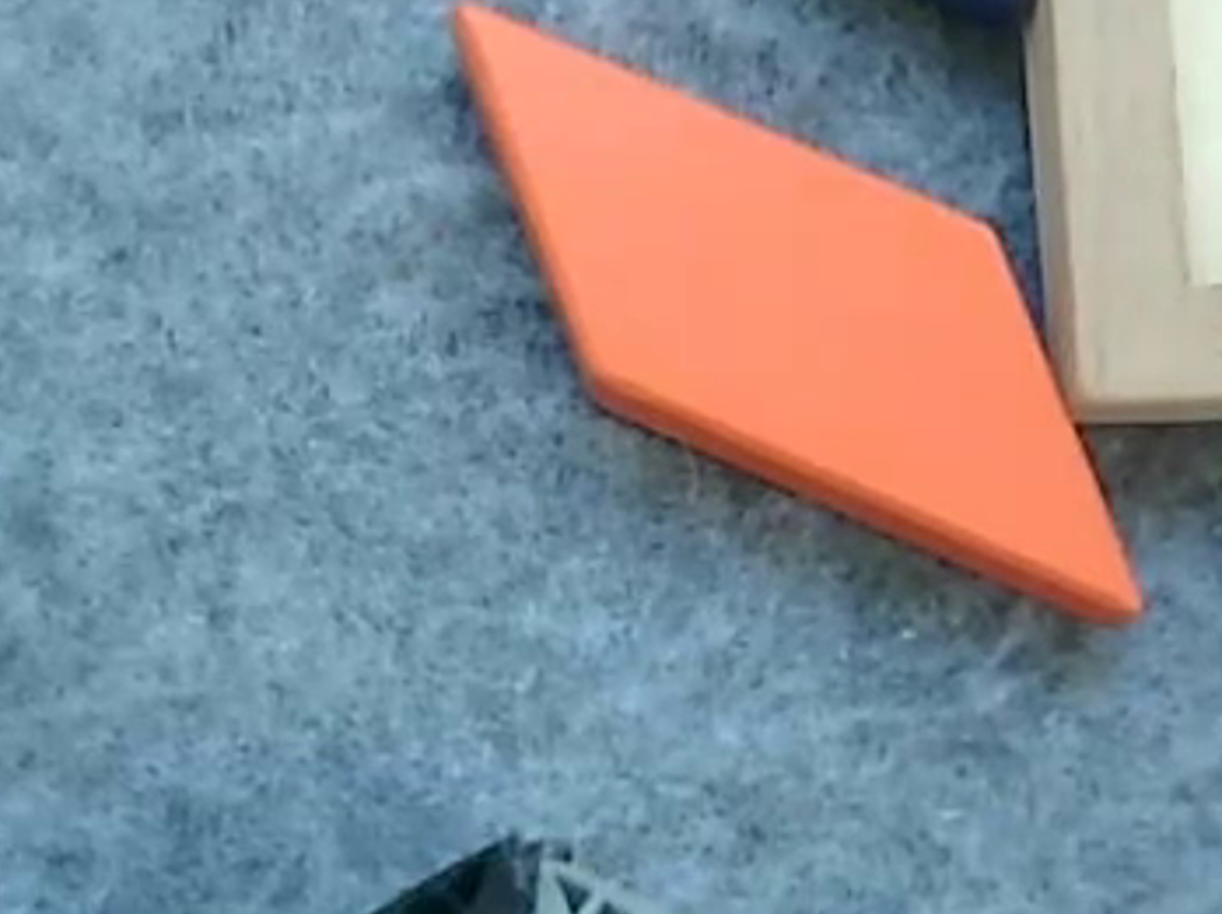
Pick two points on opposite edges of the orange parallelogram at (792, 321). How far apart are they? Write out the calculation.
Real span ≈ 2.7 cm
Opposite edges: (729, 464), (859, 170)
Span in pixels = √((859 − 729)² + (464 − 170)²) = 321 px
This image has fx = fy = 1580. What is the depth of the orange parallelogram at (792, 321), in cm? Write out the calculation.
Distance from the camera = focal length × real span ÷ span in pixels = 1580 × 2.7 ÷ 321 = 13.3 cm
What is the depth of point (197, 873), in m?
0.132
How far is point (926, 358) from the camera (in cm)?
12.7
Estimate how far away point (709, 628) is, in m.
0.133
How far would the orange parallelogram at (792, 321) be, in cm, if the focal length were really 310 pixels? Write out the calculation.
Distance from the camera = focal length × real span ÷ span in pixels = 310 × 2.7 ÷ 321 = 2.6 cm
